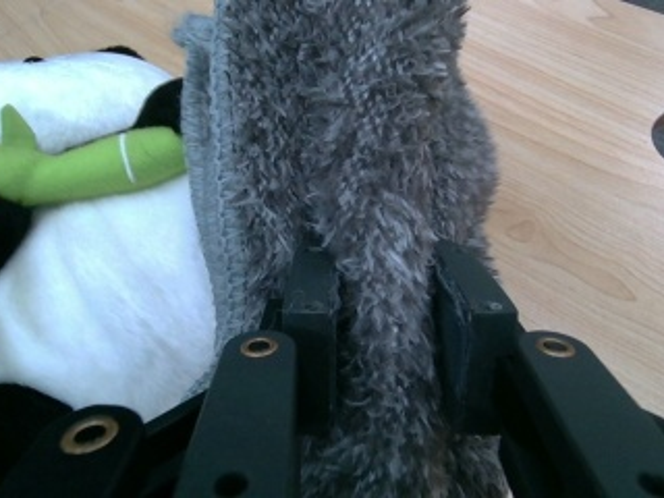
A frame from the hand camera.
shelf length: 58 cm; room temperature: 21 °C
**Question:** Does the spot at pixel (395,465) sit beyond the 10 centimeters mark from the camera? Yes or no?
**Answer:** no

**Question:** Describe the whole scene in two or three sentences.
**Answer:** Two black gripper jaws with brass-coloured fittings close around a fluffy grey cloth with a stitched edge. To the left lies a black and white plush toy, which looks like a panda, with a green bamboo-like piece. Both are above a light wood-grain surface.

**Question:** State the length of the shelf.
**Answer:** The shelf is 58 cm long.

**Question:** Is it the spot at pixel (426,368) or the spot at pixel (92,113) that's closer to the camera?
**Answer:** the spot at pixel (426,368)

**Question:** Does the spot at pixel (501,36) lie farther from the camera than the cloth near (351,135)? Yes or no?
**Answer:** yes

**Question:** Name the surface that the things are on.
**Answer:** A light wood-grain surface

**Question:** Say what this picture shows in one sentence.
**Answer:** A black gripper is holding a fuzzy grey cloth, with a black and white plush toy lying beside it.

